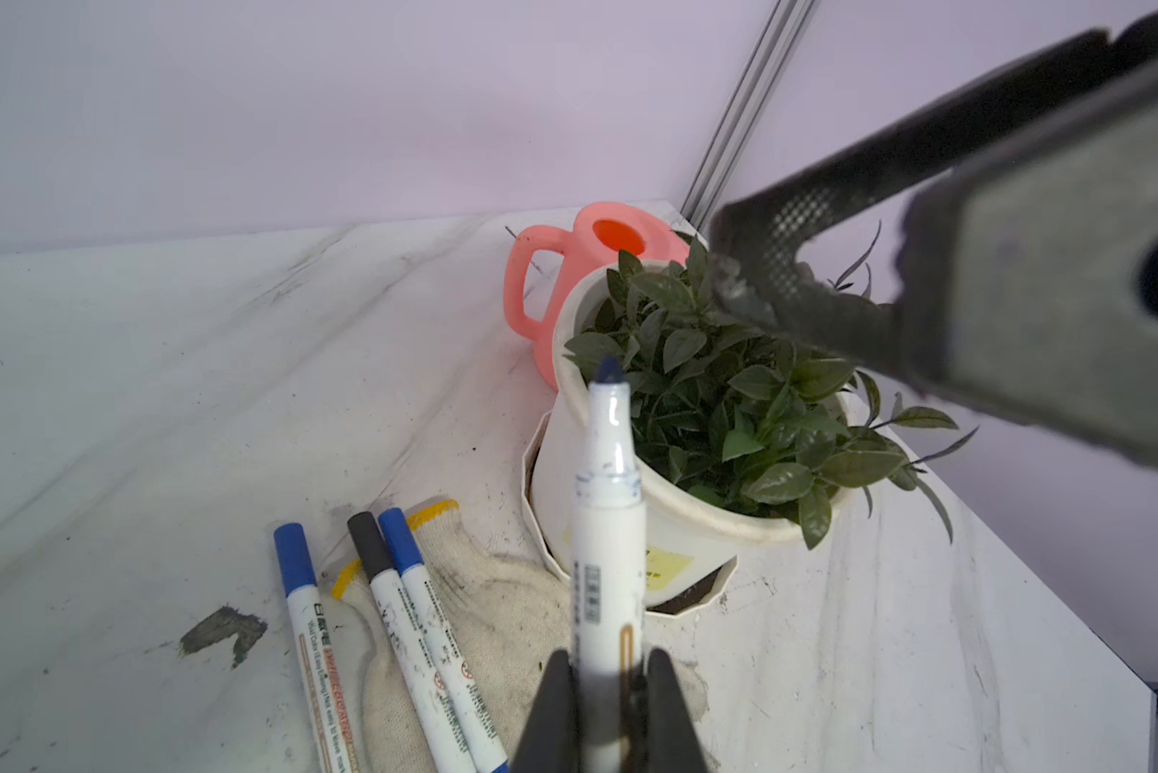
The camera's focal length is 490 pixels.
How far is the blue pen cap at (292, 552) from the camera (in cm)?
24.5
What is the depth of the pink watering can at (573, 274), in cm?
36.5
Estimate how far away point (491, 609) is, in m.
0.272
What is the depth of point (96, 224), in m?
0.317
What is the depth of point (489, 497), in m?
0.322
